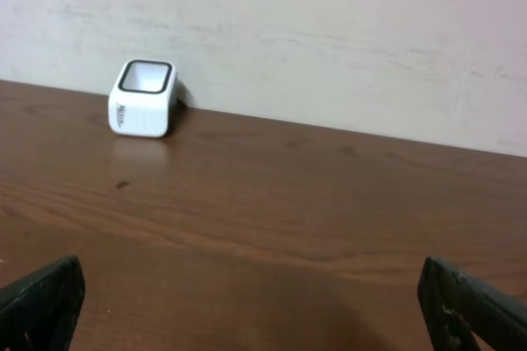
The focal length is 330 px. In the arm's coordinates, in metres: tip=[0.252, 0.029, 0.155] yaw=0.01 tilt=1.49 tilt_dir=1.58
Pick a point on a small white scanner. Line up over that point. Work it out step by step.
Small white scanner: at (142, 95)
Spot straight below the gripper: below the image
Offset right in the image: about -0.152 m
Offset up in the image: about 0.403 m
Image right, in the arm's axes = (cos(yaw), sin(yaw)) = (cos(0.01), sin(0.01)) = (1.000, 0.010)
Image up, in the arm's axes = (-sin(yaw), cos(yaw)) = (-0.010, 1.000)
Move = offset right * image right + offset up * image up = -0.152 * (1.000, 0.010) + 0.403 * (-0.010, 1.000) = (-0.156, 0.401) m
New position = tip + move = (0.252, 0.029) + (-0.156, 0.401) = (0.096, 0.430) m
Distance to move = sqrt((-0.156)^2 + 0.401^2) = 0.430 m
Already lined up (within 0.02 m)? 0.430 >= 0.02, so no
